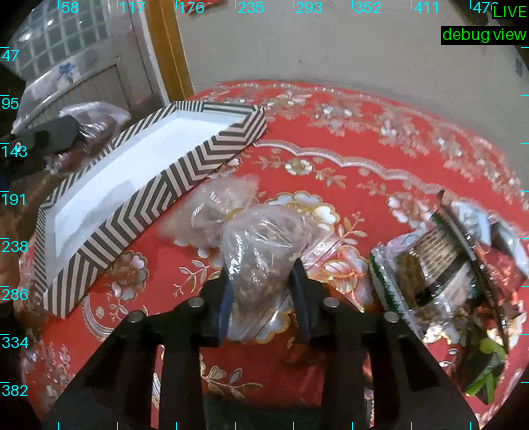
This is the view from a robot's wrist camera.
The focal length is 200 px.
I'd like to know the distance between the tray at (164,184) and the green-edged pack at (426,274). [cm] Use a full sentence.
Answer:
Measured point to point, the tray at (164,184) and the green-edged pack at (426,274) are 19.9 cm apart.
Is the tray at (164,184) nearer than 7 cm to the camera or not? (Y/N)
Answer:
N
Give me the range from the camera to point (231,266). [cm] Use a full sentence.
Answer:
From the lens, point (231,266) is about 11.1 cm away.
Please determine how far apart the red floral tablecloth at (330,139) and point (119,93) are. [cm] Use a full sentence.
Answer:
The distance from the red floral tablecloth at (330,139) to point (119,93) is 62.5 cm.
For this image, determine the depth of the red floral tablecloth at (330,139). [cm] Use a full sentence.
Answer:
The photo places the red floral tablecloth at (330,139) at a depth of 23.1 cm.
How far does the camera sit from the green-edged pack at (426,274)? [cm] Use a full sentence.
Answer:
As far as I can tell, the green-edged pack at (426,274) is 7.1 cm from the camera.
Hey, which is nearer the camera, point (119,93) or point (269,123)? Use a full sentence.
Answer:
Of point (119,93) and point (269,123), the one in front from the camera's view is point (269,123).
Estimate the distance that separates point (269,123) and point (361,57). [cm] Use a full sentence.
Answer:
The actual distance between point (269,123) and point (361,57) is close to 32.4 cm.
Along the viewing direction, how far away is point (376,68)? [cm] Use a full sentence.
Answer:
Measured from the camera, point (376,68) is 32.1 cm away.
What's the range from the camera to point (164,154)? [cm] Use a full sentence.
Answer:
The photo places point (164,154) at a depth of 25.5 cm.
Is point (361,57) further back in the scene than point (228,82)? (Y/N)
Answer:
N
